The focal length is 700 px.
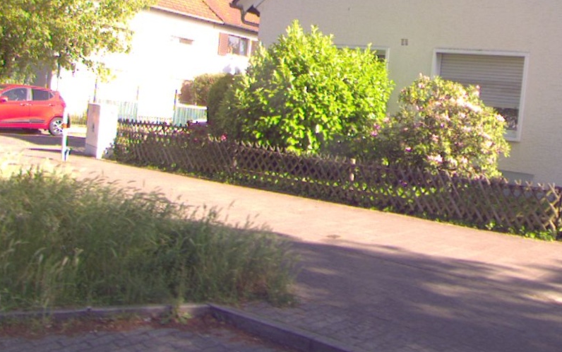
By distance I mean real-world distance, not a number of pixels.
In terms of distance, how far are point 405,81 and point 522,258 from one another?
6430 mm

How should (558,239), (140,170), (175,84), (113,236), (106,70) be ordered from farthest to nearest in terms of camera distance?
(175,84)
(106,70)
(140,170)
(558,239)
(113,236)

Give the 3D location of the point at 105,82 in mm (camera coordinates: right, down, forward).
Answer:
(-7045, -3727, 30509)

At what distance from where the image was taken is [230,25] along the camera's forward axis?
39020 millimetres

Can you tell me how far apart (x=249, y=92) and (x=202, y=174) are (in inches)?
65.3

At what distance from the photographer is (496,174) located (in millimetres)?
10402

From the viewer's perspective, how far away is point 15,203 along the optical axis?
5.85m

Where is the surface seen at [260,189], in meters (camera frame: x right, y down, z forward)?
(-0.30, 0.21, 11.76)

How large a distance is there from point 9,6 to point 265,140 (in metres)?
16.3

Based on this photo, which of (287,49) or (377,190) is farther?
(287,49)

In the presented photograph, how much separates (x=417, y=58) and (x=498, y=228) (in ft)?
16.5

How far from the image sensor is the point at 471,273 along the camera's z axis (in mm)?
6462

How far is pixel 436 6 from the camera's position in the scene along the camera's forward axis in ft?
41.8

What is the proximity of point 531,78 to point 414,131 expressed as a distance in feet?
8.72

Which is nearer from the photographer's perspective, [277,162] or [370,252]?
[370,252]

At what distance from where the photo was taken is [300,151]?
11.9 metres

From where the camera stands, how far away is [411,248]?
755cm

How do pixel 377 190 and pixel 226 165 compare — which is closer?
pixel 377 190

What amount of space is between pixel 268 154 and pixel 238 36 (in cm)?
2969

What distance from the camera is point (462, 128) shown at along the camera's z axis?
10.2 m

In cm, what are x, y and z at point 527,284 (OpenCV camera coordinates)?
(225, 97, 614)

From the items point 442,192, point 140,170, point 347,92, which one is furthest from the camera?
point 140,170

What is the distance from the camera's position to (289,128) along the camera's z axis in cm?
1166
